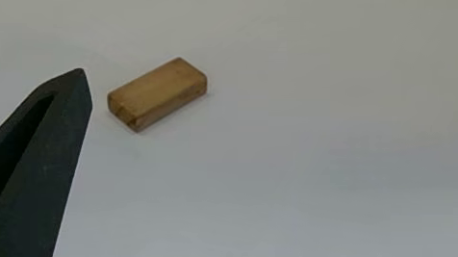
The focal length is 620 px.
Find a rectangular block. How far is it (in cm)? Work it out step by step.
Pixel: (158, 93)
Edges: (115, 116), (198, 69)
Size in pixels = sqrt((198 - 115)**2 + (116 - 69)**2) = 95 px
Real size ~ 6.3 cm
Distance from the camera = focal length * real size / size in pixels = 620 * 6.3 / 95 = 41.1 cm
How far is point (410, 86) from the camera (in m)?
0.441
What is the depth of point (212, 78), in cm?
43.0
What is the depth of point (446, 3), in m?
0.538
